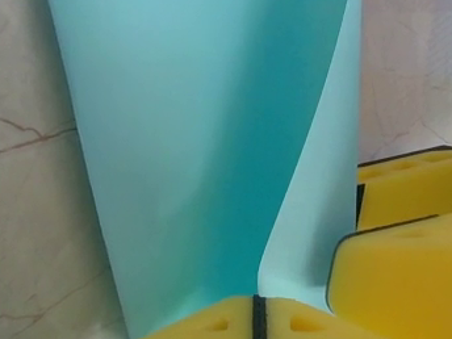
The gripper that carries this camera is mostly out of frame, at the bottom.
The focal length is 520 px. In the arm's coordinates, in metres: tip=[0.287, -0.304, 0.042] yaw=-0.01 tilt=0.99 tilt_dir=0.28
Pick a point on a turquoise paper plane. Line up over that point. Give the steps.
Turquoise paper plane: pixel (193, 105)
Where the gripper would land: (202, 304)
Offset right in the picture ≈ 0.001 m
Offset up in the picture ≈ 0.039 m
Picture right, in the arm's axes = (cos(yaw), sin(yaw)) = (cos(-0.01), sin(-0.01)) = (1.000, -0.010)
Picture up, in the arm's axes = (-sin(yaw), cos(yaw)) = (0.010, 1.000)
Move = offset right × picture right + offset up × picture up = 0.001 × (1.000, -0.010) + 0.039 × (0.010, 1.000) = (0.001, 0.039) m
Goal = tip + move = (0.287, -0.304) + (0.001, 0.039) = (0.288, -0.265) m
Length of the move = √(0.001² + 0.039²) = 0.039 m
Lined up before moving (within 0.02 m)? 0.039 ≥ 0.02, so no
